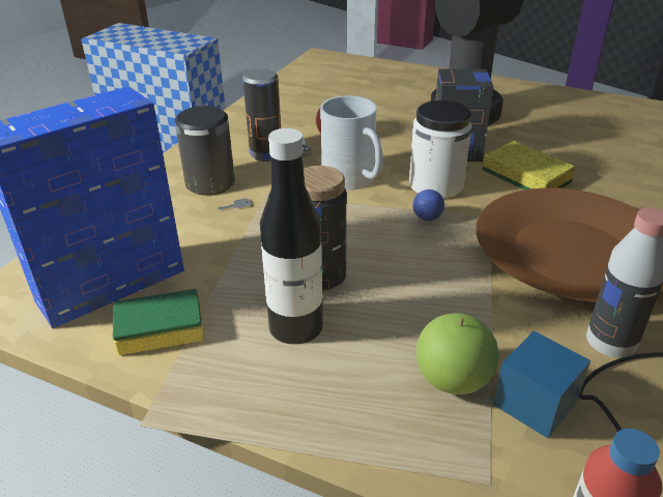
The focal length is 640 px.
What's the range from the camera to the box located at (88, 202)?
66.6 centimetres
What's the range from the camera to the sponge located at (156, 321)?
67.7 centimetres
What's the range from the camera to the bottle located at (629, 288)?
61.8 centimetres
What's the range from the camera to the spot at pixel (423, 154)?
88.5 centimetres
